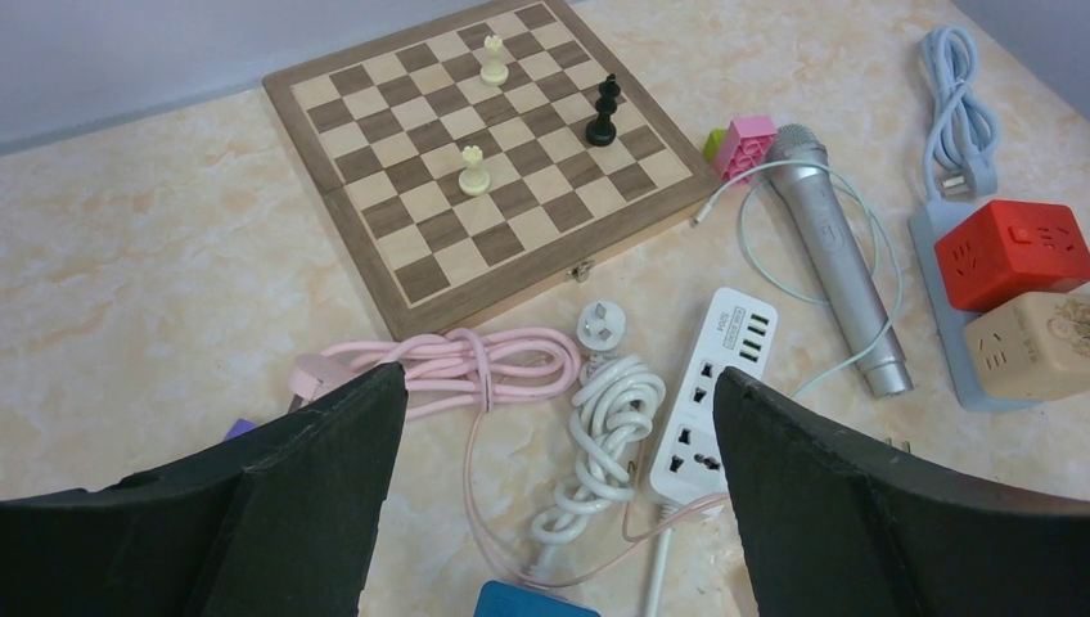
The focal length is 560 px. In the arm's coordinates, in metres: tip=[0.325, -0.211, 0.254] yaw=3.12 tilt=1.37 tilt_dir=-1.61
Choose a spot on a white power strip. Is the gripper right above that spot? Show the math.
White power strip: pixel (687, 476)
Where the gripper would land: (531, 514)
Error right in the image: about 0.096 m
Error up in the image: about 0.019 m
Image right, in the arm's axes = (cos(yaw), sin(yaw)) = (cos(3.12), sin(3.12)) = (-1.000, 0.022)
Image up, in the arm's axes = (-sin(yaw), cos(yaw)) = (-0.022, -1.000)
Move = error right * image right + error up * image up = 0.096 * (-1.000, 0.022) + 0.019 * (-0.022, -1.000) = (-0.096, -0.017) m
Goal = tip + move = (0.325, -0.211) + (-0.096, -0.017) = (0.229, -0.228) m
Distance to move = sqrt((-0.096)^2 + (-0.017)^2) = 0.097 m
Lined up (within 0.02 m)? 0.097 >= 0.02, so no
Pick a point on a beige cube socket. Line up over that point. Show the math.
Beige cube socket: pixel (1027, 341)
Where the gripper would land: (531, 514)
Error right in the image: about 0.309 m
Error up in the image: about 0.093 m
Image right, in the arm's axes = (cos(yaw), sin(yaw)) = (cos(3.12), sin(3.12)) = (-1.000, 0.022)
Image up, in the arm's axes = (-sin(yaw), cos(yaw)) = (-0.022, -1.000)
Move = error right * image right + error up * image up = 0.309 * (-1.000, 0.022) + 0.093 * (-0.022, -1.000) = (-0.311, -0.086) m
Goal = tip + move = (0.325, -0.211) + (-0.311, -0.086) = (0.014, -0.297) m
Distance to move = sqrt((-0.311)^2 + (-0.086)^2) = 0.323 m
Lined up before the move (within 0.02 m)? 0.323 >= 0.02, so no
